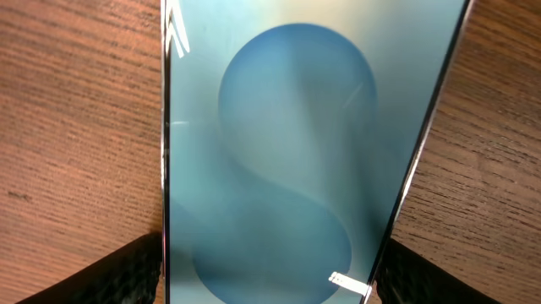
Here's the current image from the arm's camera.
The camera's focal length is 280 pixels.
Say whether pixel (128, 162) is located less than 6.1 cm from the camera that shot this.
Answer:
no
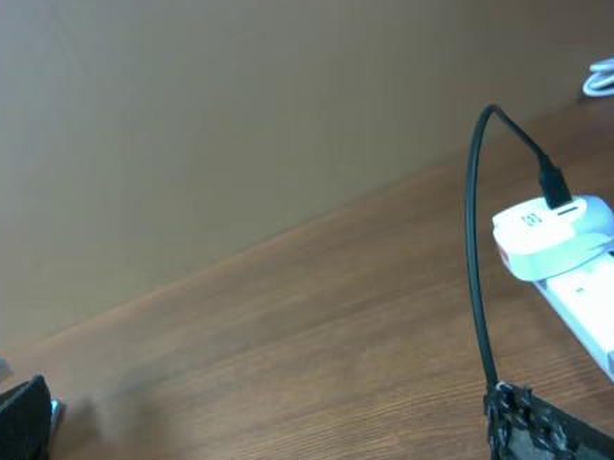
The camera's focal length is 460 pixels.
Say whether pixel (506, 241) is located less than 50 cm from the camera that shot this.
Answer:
yes
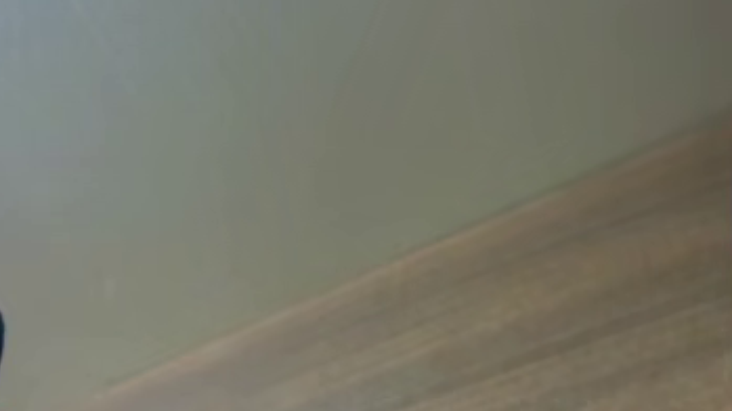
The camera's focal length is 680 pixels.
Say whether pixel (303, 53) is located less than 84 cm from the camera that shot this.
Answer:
yes
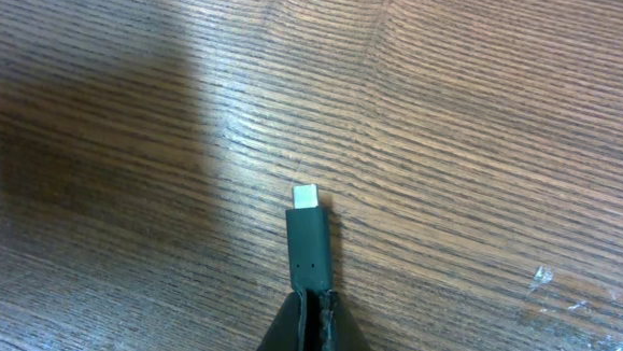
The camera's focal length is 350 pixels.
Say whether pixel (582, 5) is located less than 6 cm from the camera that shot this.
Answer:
no
